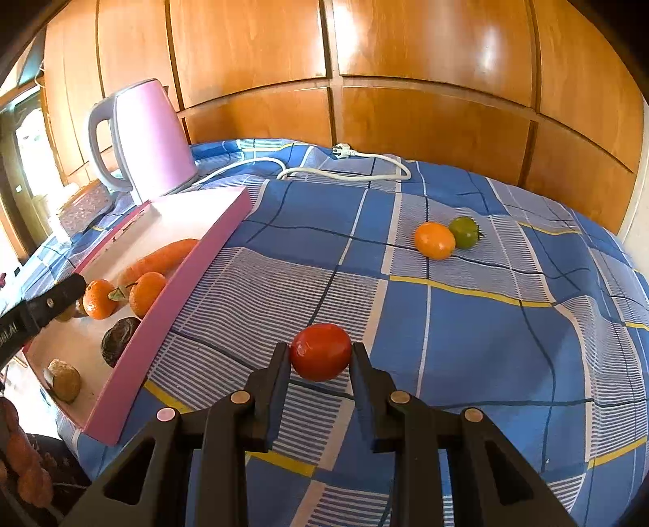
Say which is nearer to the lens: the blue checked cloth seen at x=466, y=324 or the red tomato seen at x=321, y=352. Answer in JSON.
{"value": "red tomato"}
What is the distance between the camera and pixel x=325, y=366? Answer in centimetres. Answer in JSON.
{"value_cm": 10.8}
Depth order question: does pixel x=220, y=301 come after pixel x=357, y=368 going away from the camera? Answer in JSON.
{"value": true}
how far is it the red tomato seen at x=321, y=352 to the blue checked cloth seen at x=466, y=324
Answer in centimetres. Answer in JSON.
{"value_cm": 11.9}
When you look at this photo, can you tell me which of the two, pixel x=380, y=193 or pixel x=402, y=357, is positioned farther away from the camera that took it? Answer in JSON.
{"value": "pixel x=380, y=193"}
